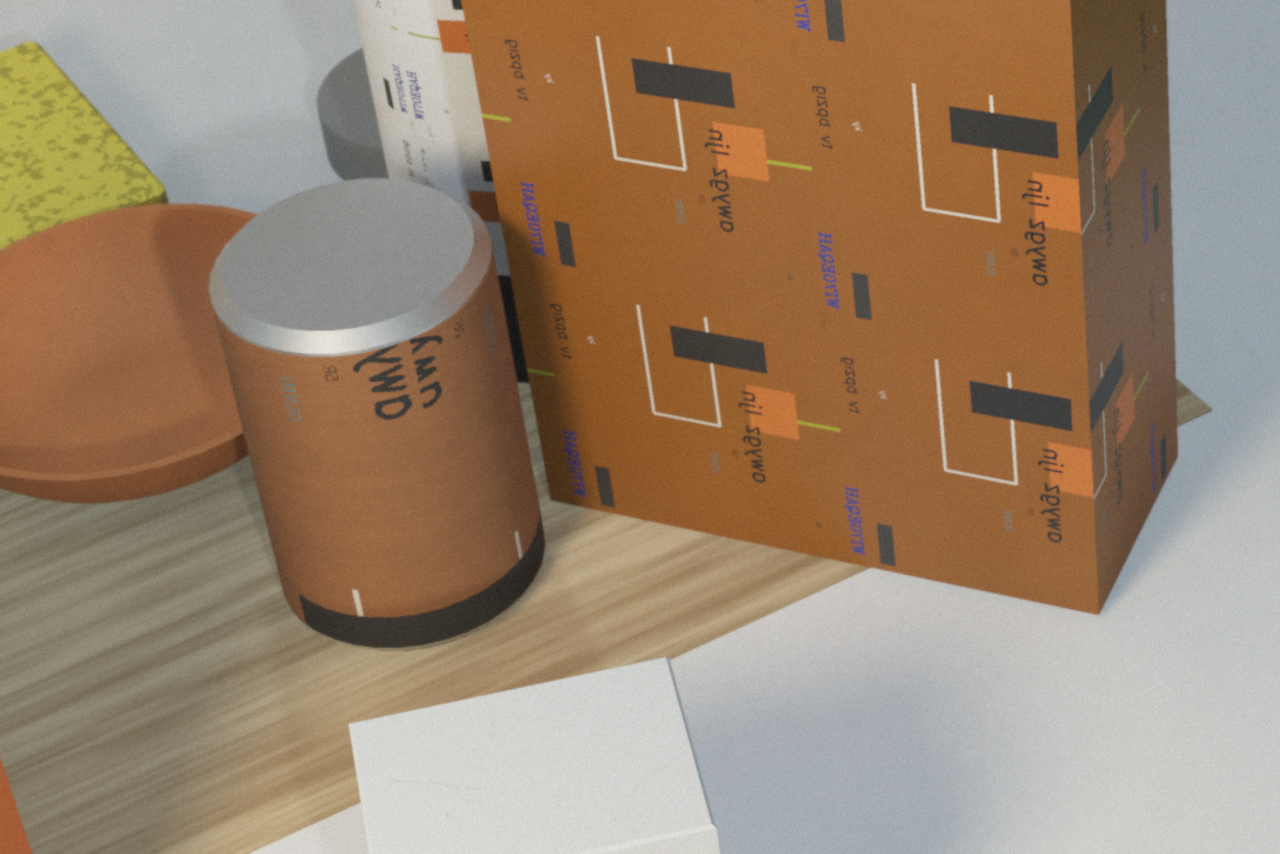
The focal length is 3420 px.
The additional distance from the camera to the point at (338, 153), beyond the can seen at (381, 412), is 23.0 cm.
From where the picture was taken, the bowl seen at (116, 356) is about 103.8 cm away.
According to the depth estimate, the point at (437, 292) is 86.4 cm from the camera.
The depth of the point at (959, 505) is 89.9 cm.
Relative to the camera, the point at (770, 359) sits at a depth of 89.5 cm.
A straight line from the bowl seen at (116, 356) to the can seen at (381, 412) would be 19.4 cm long.
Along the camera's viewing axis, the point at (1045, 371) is 85.7 cm out.
